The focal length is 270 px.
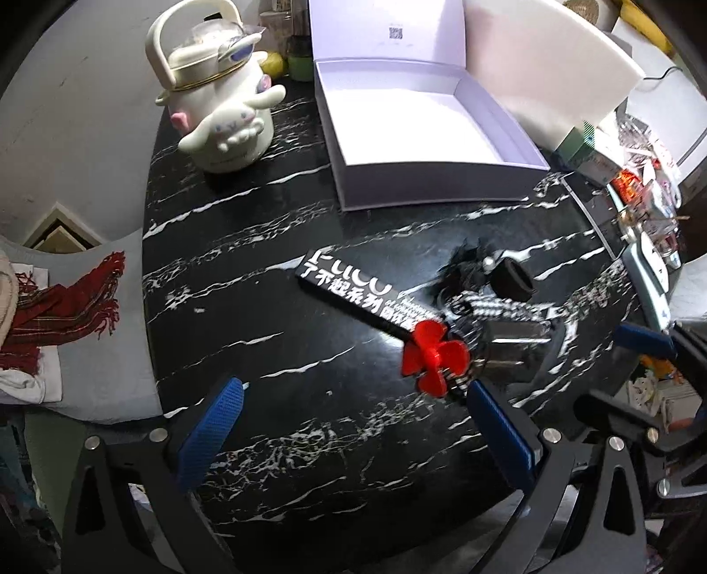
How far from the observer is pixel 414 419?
7.48 inches

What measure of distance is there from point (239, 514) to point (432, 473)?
163 mm

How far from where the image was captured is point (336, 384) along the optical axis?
0.196 meters

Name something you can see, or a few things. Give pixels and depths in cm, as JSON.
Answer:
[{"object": "black label strip", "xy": [354, 287], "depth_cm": 19.9}, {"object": "open lilac box", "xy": [424, 177], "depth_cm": 21.3}, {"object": "small red fan", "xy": [435, 358], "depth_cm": 17.7}, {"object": "white cartoon kettle", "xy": [221, 111], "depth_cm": 16.2}]

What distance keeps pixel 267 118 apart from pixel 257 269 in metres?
0.155

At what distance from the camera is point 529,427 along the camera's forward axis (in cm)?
6.8

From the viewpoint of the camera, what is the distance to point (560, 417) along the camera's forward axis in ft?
0.623

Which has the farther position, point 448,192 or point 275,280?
point 448,192

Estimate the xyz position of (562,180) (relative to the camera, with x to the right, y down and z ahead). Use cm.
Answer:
(30.6, -17.2, 27.9)

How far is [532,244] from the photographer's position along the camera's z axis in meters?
0.245

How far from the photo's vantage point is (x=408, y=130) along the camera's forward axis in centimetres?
28.0

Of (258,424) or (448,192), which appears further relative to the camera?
(448,192)

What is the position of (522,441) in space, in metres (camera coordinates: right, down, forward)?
(0.053, 0.044, 0.064)

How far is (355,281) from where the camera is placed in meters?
0.201

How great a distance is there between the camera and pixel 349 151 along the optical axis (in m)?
0.263

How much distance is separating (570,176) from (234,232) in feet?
1.522

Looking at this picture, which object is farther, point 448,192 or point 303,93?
point 303,93

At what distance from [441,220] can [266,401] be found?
0.223 metres
